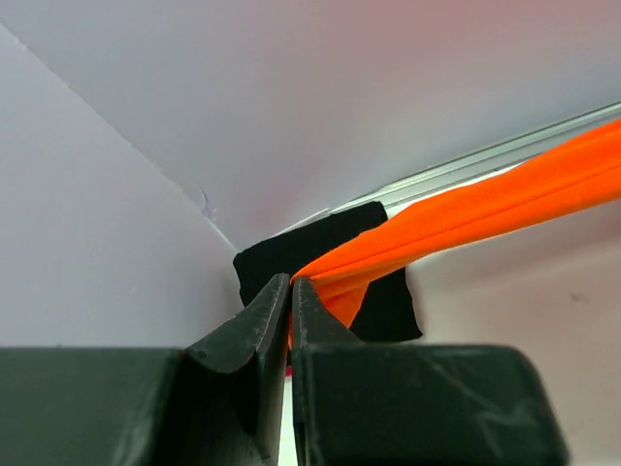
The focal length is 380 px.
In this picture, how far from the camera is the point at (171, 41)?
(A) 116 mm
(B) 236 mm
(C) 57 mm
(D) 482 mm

D

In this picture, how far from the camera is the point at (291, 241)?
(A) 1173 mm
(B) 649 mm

B

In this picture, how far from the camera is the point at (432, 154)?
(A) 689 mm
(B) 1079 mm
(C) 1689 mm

A

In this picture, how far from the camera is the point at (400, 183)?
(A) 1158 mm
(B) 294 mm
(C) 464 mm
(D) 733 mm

D

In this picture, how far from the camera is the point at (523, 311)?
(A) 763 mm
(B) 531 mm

B

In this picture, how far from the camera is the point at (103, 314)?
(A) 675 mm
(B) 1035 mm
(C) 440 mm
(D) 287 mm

C

